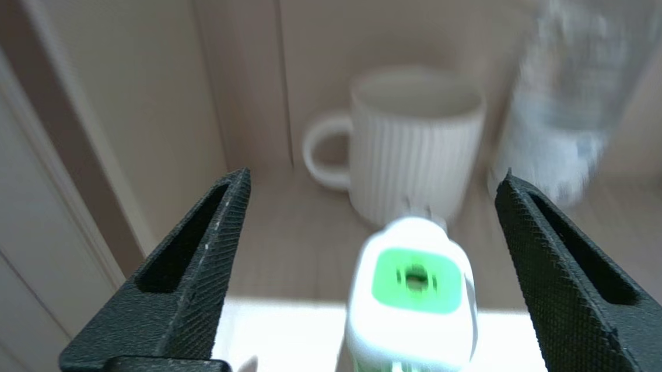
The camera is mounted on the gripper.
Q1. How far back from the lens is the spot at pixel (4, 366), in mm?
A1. Around 693 millimetres.

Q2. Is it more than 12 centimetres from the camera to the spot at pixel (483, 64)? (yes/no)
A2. Yes.

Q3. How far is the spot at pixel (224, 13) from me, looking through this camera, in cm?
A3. Around 28.1 centimetres.

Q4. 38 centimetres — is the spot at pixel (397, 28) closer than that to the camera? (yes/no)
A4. Yes.

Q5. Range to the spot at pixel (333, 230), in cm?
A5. Around 28.8 centimetres.

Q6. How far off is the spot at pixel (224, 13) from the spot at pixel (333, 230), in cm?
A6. Around 17.7 centimetres.

